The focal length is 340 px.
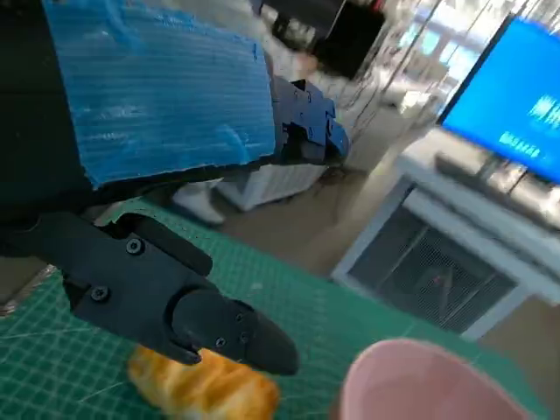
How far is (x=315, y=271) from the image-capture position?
56.76 inches

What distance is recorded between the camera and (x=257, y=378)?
0.248 m

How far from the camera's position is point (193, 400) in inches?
8.73

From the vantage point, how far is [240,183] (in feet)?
5.095

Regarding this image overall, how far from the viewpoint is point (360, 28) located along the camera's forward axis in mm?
1547

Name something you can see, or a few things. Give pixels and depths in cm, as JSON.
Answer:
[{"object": "golden bread", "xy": [202, 389], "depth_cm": 22.6}]

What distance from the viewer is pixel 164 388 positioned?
228mm

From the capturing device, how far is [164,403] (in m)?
0.229
